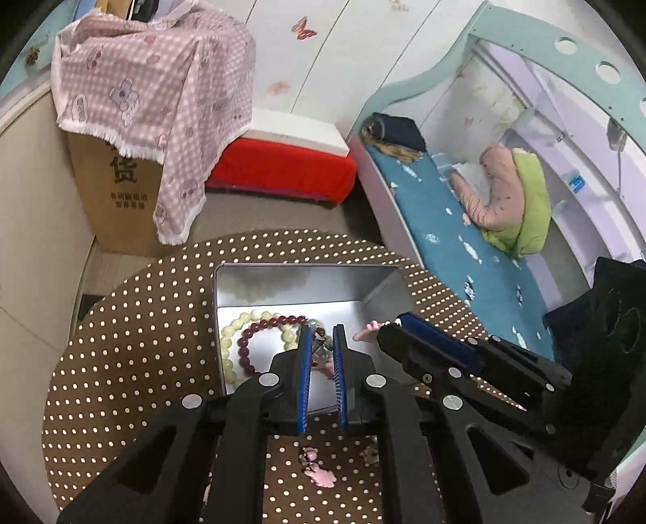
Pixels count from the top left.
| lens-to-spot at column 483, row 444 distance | 5 cm |
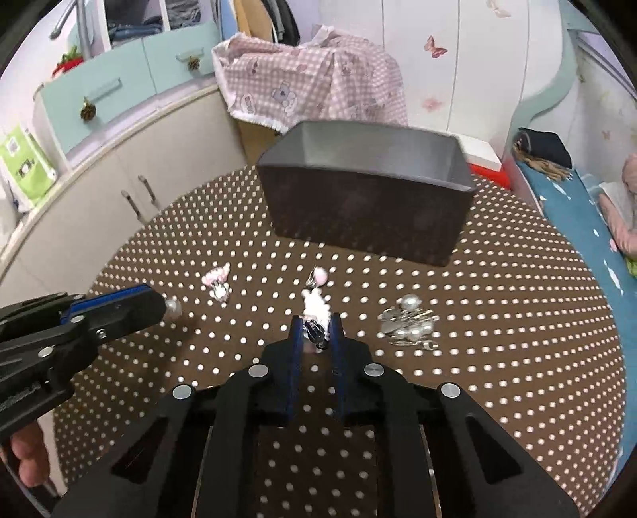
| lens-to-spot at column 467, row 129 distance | 105 cm |
